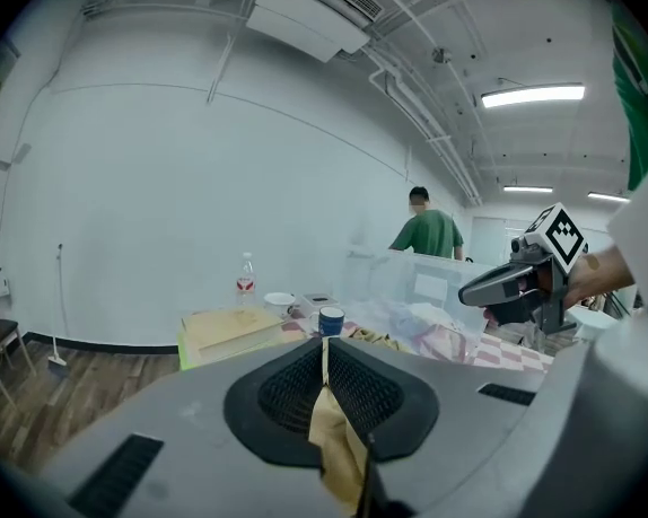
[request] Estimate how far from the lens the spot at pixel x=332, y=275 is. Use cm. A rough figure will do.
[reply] 181
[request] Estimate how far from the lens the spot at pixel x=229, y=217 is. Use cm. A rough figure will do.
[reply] 116
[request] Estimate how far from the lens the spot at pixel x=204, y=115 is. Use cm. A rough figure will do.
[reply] 88
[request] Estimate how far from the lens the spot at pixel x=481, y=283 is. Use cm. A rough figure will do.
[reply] 18
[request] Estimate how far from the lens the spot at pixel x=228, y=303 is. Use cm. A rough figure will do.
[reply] 125
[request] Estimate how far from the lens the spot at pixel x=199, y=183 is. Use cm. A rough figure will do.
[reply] 99
